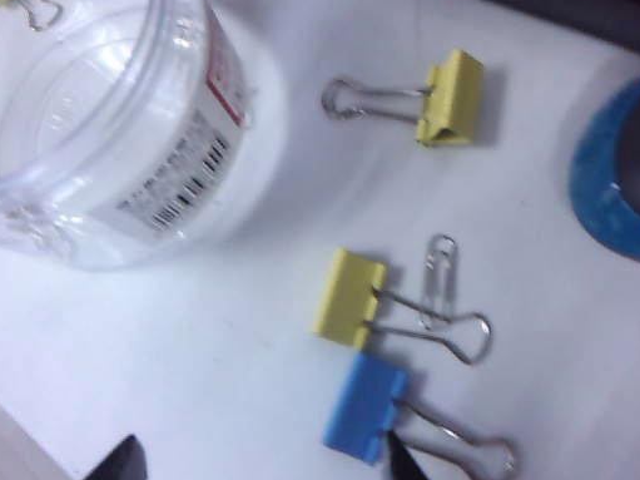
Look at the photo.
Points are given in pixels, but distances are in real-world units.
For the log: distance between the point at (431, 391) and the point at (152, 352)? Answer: Approximately 8.4cm.
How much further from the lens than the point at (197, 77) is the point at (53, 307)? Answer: Approximately 4.2cm.
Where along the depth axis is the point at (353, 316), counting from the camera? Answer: Approximately 16.1cm.
